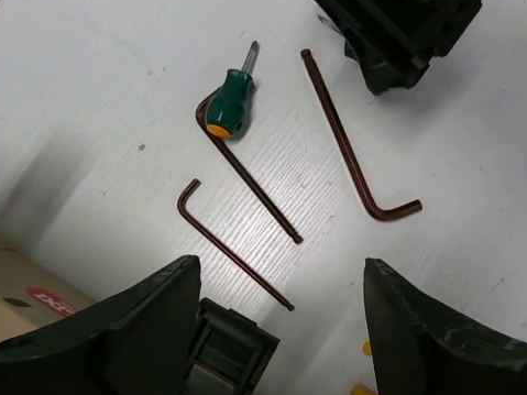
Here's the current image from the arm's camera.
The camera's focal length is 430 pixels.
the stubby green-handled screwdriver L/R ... left
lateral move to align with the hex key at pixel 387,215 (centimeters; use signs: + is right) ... +8.6
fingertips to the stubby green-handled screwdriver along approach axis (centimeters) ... 23.2
